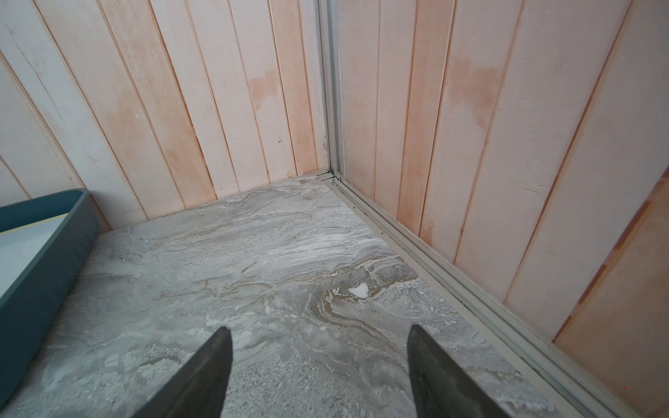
Prompt: Which one is closer to the lens, point 306,370 or point 345,292, in this image?
Response: Point 306,370.

Prompt: Of point 287,374 and the box at 44,282, is the latter farther from the camera?
Response: Yes.

Prompt: Need the closer of point 234,14 and point 63,304 to the camera.
Response: Point 63,304.

Prompt: please estimate depth for point 299,306
Response: About 0.258 meters.

